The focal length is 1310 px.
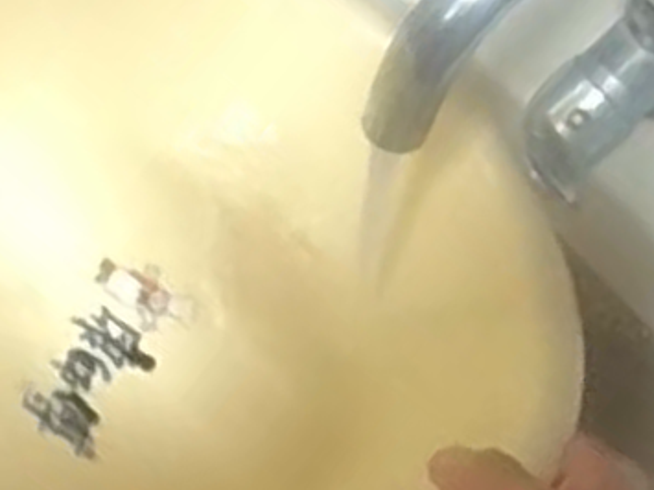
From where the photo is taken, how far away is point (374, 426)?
56.0 centimetres

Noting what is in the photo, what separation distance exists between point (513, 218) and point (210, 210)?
143 mm

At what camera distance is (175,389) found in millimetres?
545

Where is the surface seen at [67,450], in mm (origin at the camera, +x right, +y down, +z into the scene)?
(-97, 77, 509)

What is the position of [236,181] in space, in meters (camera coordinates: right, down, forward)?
(-0.042, -0.030, 0.622)

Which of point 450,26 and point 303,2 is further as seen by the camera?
point 303,2

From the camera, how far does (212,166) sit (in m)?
0.618

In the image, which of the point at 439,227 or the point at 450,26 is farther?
the point at 439,227

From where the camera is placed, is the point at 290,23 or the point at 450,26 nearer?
the point at 450,26

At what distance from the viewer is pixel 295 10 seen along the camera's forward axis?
60.1 cm

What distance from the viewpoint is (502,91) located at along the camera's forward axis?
64.3 centimetres

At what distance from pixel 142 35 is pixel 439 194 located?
14.7cm

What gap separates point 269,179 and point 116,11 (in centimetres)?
11.1

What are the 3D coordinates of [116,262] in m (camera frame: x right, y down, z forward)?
(-0.089, 0.007, 0.568)

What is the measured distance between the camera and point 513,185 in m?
0.556

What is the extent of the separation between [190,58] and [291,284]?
11.2 cm

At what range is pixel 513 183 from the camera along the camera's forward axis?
556 mm

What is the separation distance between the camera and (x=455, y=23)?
0.396m

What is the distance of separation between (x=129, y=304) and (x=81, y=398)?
0.051 meters

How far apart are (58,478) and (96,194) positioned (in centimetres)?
13.6

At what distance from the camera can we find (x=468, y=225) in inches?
22.30
